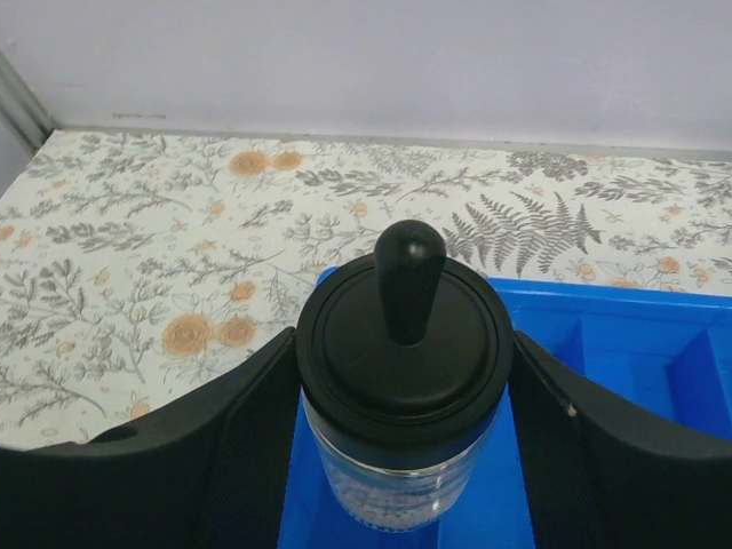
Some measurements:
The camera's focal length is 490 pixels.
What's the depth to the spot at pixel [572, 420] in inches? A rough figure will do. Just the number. 3
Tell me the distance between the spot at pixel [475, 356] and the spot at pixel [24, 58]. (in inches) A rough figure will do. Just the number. 24
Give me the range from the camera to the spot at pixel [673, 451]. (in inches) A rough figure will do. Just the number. 2
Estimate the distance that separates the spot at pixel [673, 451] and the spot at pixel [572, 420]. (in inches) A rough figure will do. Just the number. 1
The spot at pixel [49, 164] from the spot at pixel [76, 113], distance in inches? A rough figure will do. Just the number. 3
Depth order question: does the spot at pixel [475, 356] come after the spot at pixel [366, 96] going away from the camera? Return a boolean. False
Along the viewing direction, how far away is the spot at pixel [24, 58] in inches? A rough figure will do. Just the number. 22
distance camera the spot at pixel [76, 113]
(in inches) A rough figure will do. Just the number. 24
